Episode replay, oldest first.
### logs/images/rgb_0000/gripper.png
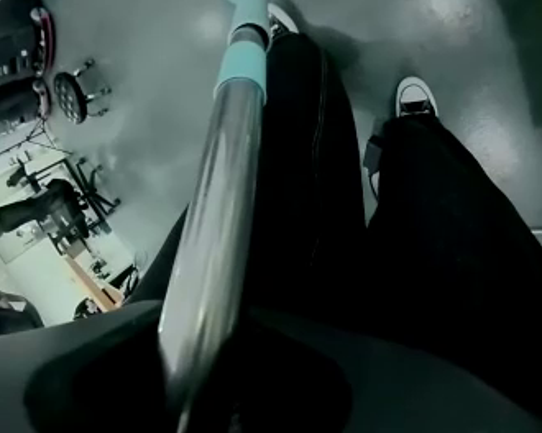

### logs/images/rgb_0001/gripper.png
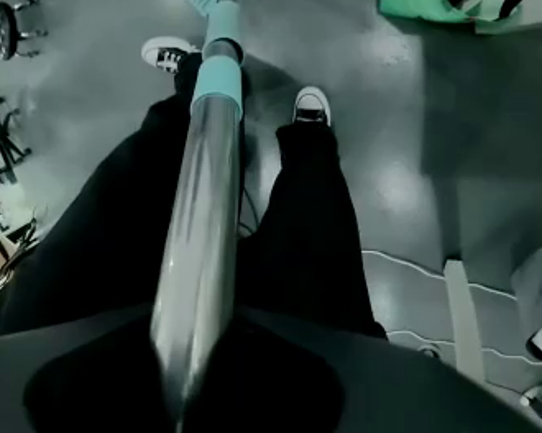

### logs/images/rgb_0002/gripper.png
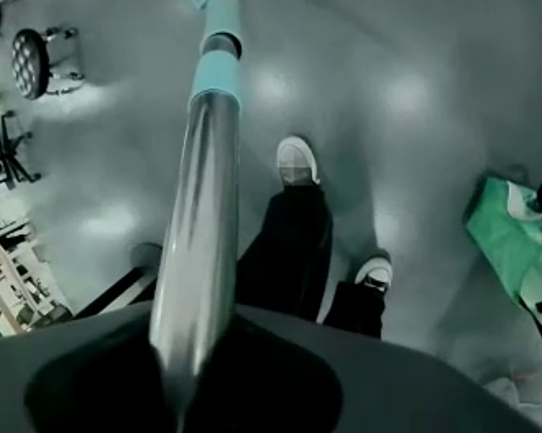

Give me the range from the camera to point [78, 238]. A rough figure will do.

around 5 ft

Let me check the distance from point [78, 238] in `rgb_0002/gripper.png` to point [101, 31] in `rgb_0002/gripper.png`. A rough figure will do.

around 5 ft

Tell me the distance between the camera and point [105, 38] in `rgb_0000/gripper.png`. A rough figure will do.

around 3 ft

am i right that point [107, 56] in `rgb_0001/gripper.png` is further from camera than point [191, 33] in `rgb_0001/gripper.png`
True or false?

true

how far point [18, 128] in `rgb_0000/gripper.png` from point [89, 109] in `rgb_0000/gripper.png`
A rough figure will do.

around 4 ft

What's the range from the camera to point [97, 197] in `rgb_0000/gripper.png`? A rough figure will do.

around 7 ft

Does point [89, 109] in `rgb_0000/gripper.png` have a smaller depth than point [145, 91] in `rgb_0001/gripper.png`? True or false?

false

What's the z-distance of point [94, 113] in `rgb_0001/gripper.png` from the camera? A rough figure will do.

around 3 ft

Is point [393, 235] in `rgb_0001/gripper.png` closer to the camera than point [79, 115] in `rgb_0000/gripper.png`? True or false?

true

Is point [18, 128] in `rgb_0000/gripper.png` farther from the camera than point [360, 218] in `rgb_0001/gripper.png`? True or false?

true

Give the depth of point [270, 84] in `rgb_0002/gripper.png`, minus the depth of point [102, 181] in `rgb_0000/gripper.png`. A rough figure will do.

-4 ft

